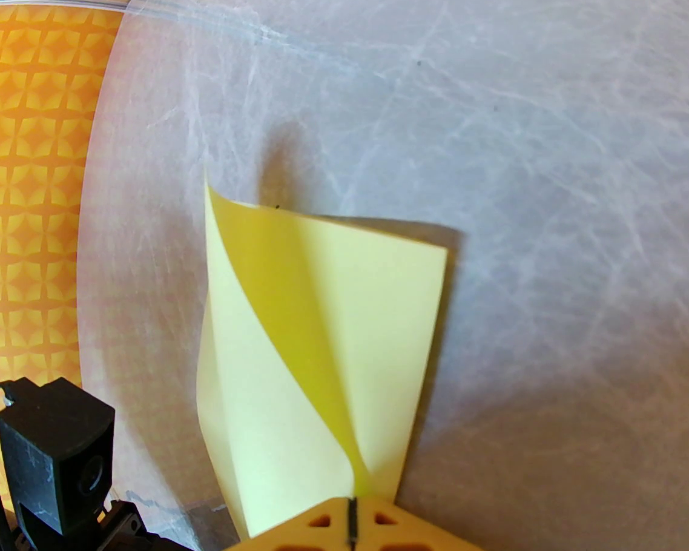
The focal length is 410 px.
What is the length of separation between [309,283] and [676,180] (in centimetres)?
7.9

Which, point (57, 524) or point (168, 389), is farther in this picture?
point (168, 389)

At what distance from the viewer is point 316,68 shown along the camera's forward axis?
0.104 metres

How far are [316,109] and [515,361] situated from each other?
8.0 centimetres

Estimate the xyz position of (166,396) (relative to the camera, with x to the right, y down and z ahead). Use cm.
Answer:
(-9.3, 6.2, 19.1)

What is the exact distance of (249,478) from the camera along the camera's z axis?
0.362 ft

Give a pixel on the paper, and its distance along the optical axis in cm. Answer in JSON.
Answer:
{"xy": [339, 342], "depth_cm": 8.9}

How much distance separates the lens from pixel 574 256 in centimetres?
5.8

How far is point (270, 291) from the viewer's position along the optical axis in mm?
99

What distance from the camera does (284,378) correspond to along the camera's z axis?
0.096 meters

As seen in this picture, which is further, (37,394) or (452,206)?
(37,394)

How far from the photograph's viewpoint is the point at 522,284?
65 millimetres

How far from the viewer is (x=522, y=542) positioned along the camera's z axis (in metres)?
0.060

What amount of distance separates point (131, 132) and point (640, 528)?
0.337 metres

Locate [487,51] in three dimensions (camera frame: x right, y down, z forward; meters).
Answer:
(0.028, -0.044, 0.067)

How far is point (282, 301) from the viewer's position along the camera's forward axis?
0.097m

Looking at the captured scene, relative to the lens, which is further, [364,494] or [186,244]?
[186,244]

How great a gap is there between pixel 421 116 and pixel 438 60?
14 millimetres
